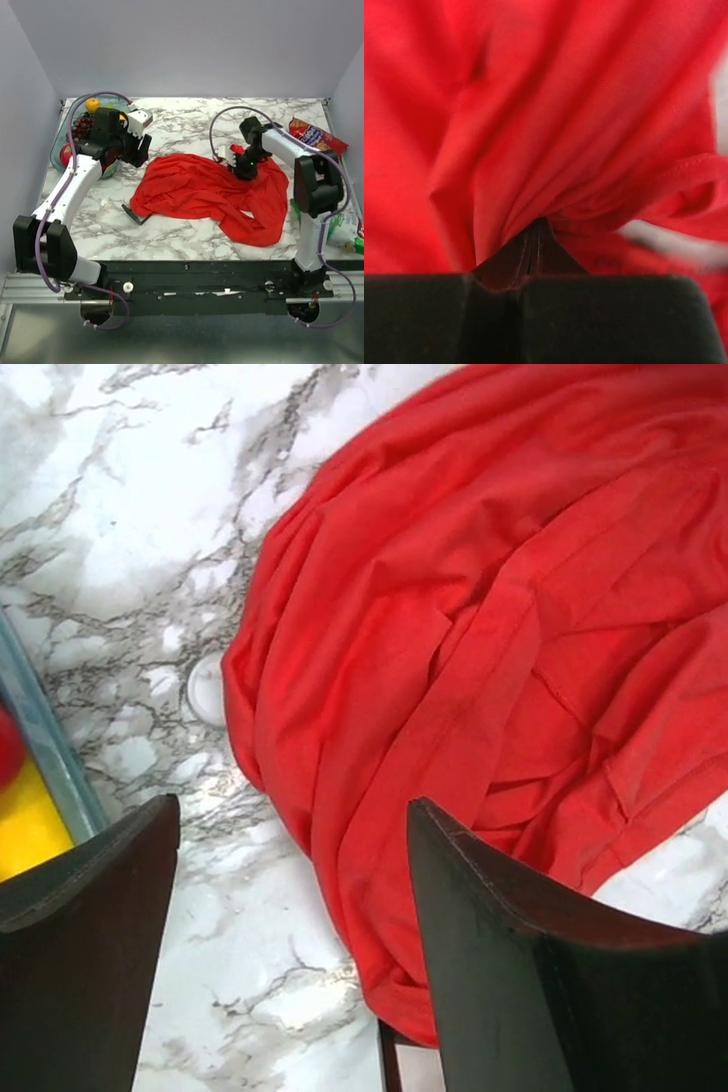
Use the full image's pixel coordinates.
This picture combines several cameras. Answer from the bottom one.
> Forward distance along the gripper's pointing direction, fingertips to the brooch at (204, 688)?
The forward offset of the brooch at (204, 688) from the gripper's fingertips along the gripper's axis is 15.0 cm.
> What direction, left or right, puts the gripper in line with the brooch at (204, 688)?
The brooch at (204, 688) is positioned to the gripper's left.
